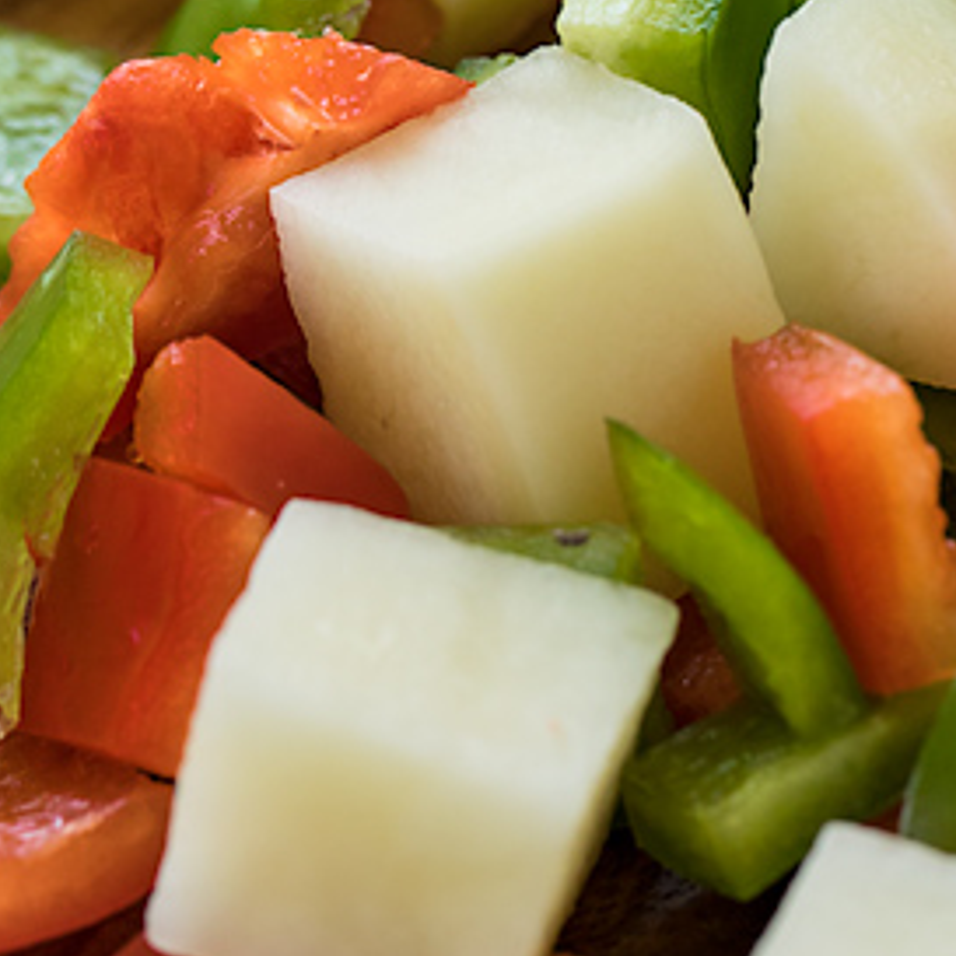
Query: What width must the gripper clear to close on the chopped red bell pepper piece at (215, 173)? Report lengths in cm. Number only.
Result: 1.5
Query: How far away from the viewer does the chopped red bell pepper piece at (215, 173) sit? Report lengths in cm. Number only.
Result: 21.7
